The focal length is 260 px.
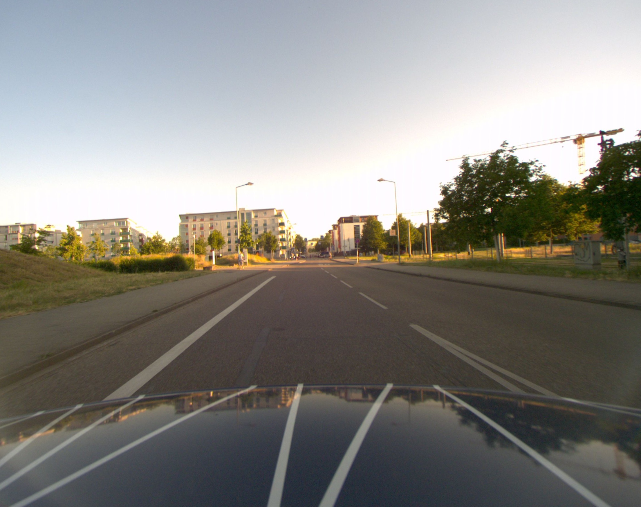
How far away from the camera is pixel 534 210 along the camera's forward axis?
15509mm

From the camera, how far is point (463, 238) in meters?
22.1

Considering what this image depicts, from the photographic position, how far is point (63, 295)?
985 centimetres

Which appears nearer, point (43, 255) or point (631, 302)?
point (631, 302)

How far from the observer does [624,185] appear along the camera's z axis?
1042 centimetres

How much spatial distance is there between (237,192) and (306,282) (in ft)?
51.0

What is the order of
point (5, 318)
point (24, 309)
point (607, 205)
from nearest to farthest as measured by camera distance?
point (5, 318), point (24, 309), point (607, 205)

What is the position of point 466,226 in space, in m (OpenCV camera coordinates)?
(9.65, -1.78, 18.45)

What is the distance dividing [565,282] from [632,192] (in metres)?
3.77

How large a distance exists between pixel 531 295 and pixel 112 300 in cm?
1448

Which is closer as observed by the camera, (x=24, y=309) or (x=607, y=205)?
(x=24, y=309)

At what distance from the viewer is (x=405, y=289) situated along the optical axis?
1174 centimetres

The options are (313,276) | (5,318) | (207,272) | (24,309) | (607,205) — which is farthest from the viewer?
(207,272)

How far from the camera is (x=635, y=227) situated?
1094 cm

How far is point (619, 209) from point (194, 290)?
17.4 m

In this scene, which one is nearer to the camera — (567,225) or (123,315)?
(123,315)

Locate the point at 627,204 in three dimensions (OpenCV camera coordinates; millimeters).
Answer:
(11569, -1843, 10967)

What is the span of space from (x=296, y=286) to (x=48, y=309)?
902 centimetres

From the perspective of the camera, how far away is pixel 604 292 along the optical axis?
9207mm

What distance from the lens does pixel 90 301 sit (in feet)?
28.7

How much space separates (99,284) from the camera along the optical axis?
13.9 metres

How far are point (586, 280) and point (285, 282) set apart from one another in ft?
42.8

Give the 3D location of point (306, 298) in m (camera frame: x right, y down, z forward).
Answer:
(-0.56, 1.64, 9.76)
